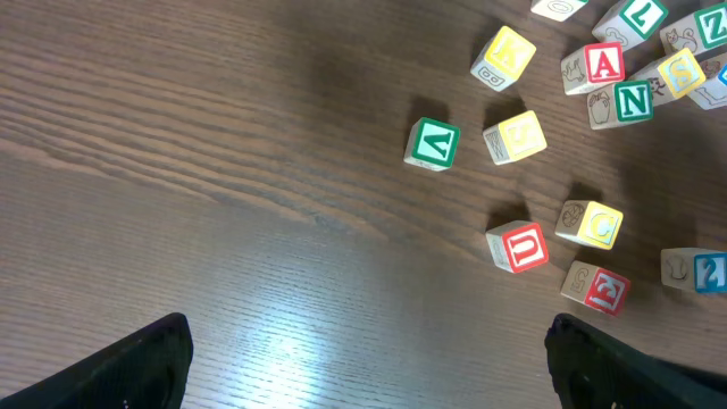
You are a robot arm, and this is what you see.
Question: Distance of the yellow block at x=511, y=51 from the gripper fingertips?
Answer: 24.8 cm.

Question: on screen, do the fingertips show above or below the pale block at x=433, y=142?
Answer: Below.

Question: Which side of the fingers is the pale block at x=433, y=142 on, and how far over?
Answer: 4.8 cm to the right.

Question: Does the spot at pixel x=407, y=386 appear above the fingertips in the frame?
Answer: No.

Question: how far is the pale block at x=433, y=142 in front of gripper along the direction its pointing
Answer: 18.5 cm.

